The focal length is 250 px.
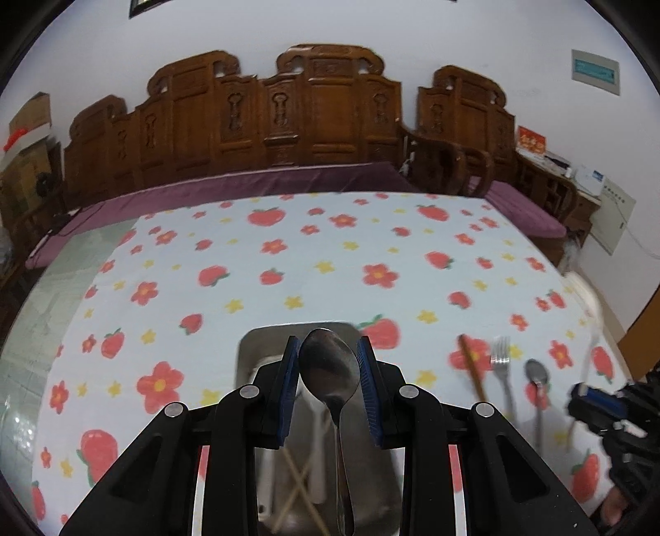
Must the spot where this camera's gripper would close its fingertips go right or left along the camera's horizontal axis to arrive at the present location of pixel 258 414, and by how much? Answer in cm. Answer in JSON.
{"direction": "left", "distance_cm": 2.3}

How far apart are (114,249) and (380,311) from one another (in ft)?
1.96

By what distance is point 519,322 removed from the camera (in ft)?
1.02

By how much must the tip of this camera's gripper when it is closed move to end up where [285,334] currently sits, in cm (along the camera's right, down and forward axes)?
(-4.4, 1.9, 11.8)

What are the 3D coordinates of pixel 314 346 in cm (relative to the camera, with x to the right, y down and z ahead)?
(-0.7, 3.0, 11.4)

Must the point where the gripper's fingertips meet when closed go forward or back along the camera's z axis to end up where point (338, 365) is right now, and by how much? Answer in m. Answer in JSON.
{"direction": "back", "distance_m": 0.019}

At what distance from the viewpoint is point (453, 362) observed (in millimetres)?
272

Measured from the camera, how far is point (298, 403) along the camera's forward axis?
23.4 centimetres

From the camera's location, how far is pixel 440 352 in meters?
0.28

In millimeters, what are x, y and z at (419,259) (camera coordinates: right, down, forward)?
(154, -36, 418)

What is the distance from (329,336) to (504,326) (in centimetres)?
32.4

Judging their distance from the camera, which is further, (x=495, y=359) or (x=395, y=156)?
(x=395, y=156)

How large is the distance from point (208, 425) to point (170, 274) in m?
0.39

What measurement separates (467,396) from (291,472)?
0.670 ft

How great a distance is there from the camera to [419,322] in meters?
0.32

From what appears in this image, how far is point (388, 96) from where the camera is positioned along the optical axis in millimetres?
992

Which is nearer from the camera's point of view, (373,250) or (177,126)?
(373,250)

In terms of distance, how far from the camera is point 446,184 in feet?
2.42

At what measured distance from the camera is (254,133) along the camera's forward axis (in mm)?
1023

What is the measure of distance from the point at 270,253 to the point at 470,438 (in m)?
0.40

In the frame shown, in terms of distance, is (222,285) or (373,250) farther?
(373,250)

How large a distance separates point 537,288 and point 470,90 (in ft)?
4.22

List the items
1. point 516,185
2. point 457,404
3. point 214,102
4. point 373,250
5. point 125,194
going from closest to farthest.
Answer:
point 457,404 < point 373,250 < point 214,102 < point 125,194 < point 516,185

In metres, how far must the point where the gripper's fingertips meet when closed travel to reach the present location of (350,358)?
0.02

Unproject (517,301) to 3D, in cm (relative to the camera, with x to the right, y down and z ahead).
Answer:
(32.0, 3.6, 34.5)

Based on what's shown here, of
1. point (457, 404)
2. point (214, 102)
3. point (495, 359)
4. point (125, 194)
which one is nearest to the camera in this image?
point (457, 404)

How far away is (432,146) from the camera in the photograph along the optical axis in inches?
31.44
